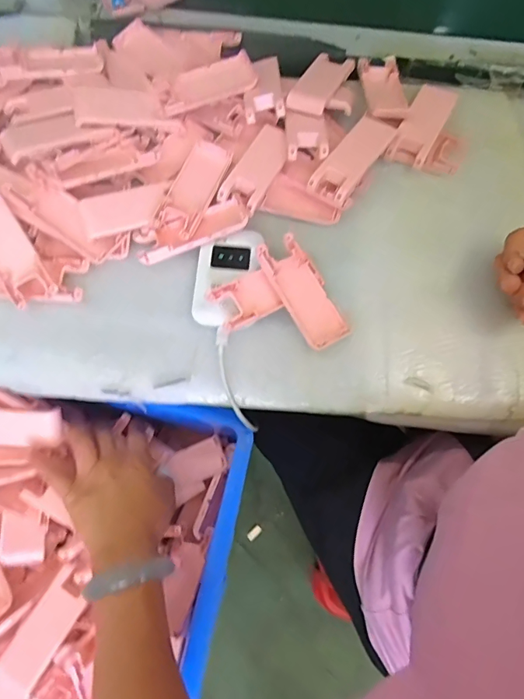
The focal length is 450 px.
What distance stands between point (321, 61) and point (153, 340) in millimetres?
347

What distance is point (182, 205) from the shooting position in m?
0.418

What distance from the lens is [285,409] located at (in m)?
0.384

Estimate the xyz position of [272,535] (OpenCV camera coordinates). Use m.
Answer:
(0.025, 0.435, 1.054)

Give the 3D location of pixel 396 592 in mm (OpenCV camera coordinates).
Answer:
(121, 218, 404)

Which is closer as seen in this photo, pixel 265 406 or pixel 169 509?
pixel 265 406

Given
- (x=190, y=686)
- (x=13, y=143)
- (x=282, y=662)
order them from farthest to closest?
(x=282, y=662), (x=13, y=143), (x=190, y=686)

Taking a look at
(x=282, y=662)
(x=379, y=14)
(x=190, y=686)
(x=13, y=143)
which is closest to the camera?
(x=190, y=686)

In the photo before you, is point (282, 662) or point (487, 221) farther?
point (282, 662)

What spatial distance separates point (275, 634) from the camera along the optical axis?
98.9 centimetres

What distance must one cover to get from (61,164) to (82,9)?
0.226 m

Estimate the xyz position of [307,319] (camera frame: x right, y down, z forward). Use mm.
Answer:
(39, -26, 385)

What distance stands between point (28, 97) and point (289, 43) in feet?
0.920

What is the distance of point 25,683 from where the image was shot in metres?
0.378

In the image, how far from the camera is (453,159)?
1.451ft

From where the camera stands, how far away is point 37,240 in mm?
412

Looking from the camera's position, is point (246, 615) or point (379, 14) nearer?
point (246, 615)

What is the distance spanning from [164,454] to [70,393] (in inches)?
6.02

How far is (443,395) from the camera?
379mm

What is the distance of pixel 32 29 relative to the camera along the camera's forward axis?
1.623ft

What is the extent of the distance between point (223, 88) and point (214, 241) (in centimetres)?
16.8

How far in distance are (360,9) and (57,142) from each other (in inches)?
41.55

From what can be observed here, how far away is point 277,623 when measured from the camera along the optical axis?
100.2 centimetres
